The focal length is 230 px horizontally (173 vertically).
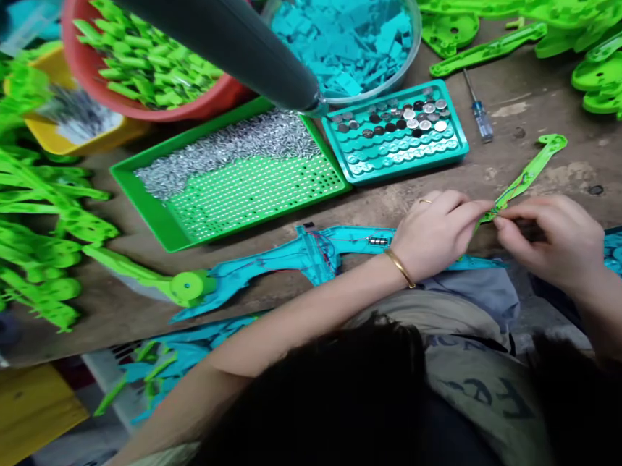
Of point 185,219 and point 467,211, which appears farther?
point 185,219

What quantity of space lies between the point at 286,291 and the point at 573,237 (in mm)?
341

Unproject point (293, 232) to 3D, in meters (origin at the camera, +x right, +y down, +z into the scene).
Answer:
(-0.017, -0.002, 0.329)

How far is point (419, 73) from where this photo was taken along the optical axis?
216 millimetres

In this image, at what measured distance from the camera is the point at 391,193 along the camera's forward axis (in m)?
0.256

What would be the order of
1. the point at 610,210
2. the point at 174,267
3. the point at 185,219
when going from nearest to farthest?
the point at 610,210 → the point at 185,219 → the point at 174,267

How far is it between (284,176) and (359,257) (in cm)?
15.7

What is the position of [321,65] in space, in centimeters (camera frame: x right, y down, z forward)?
(0.9, -20.4, 21.9)

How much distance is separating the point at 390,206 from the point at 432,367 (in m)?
0.214

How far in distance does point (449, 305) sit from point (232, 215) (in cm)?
33.6

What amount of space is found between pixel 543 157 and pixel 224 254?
0.426 metres

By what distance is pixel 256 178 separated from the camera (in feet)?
1.066

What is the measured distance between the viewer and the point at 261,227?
0.350 m

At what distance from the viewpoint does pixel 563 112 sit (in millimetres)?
151

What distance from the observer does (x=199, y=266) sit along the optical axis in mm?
417

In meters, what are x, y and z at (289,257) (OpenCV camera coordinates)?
(-0.022, 0.041, 0.328)

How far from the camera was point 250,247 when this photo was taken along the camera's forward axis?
36.8 cm

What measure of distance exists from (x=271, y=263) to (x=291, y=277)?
36 millimetres

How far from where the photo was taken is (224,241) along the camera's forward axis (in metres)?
0.385

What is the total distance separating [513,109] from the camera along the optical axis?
17.4cm

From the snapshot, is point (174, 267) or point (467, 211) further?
point (174, 267)

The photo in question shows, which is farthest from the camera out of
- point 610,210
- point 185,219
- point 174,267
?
point 174,267
